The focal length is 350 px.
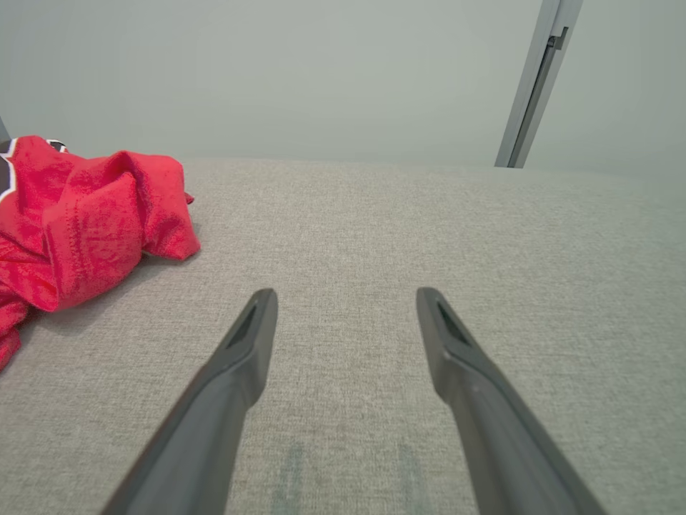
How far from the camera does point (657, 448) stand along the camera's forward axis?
0.502ft

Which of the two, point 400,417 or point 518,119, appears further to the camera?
point 518,119

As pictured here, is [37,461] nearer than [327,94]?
Yes

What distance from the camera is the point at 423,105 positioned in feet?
1.95

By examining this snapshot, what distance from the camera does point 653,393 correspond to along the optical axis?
0.562ft

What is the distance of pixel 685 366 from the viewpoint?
18.4cm

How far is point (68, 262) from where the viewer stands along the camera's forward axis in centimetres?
18.4

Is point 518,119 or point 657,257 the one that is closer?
point 657,257

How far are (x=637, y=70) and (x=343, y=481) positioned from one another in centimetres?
75.9

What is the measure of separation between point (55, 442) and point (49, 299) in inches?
2.98

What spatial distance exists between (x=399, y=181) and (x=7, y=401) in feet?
1.07

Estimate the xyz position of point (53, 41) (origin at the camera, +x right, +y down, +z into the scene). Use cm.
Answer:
(-44.8, -33.4, 52.2)

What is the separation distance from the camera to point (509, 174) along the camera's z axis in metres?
0.39

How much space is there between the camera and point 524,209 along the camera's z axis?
30.8cm

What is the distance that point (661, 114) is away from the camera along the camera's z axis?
1.936ft

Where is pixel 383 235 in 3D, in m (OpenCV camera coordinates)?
(0.030, -0.017, 0.268)

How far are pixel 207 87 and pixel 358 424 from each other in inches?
23.20

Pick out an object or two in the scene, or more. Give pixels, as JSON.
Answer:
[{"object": "jersey", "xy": [41, 236]}]
